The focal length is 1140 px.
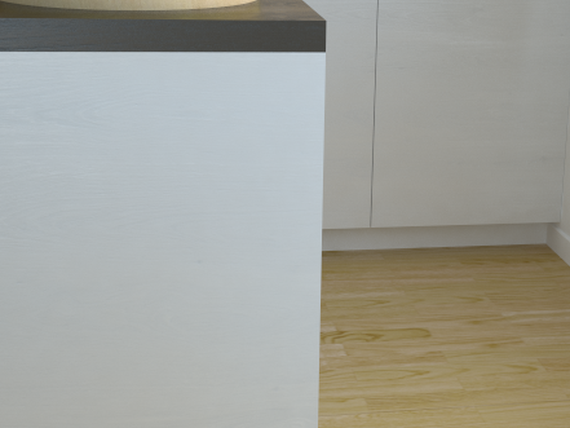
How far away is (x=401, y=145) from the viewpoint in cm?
336

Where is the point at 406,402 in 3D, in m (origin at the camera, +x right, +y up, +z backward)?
(0.27, -0.42, -2.53)

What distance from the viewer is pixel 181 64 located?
1413mm

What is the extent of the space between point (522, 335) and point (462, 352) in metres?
0.20

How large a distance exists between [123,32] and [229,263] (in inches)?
12.7

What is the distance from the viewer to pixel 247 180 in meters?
1.47

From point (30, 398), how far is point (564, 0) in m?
2.28

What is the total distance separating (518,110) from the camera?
133 inches

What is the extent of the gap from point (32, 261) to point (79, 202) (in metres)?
0.10

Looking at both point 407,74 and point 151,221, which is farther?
point 407,74

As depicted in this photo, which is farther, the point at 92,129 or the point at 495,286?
the point at 495,286

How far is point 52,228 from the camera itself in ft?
4.77

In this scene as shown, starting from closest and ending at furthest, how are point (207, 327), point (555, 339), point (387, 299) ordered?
point (207, 327) → point (555, 339) → point (387, 299)

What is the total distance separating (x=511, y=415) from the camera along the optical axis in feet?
8.10

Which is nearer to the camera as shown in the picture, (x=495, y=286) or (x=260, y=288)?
(x=260, y=288)

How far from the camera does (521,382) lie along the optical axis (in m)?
2.63

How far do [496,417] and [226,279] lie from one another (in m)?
1.15

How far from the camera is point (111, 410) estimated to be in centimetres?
153

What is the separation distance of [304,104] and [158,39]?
0.20 meters

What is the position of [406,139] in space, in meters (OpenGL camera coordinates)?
(0.36, 0.22, -3.36)

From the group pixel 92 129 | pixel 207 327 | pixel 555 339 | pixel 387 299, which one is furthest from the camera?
pixel 387 299

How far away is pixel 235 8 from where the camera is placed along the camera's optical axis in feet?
4.98

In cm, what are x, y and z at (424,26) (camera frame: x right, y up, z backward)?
(40, 54, -326)
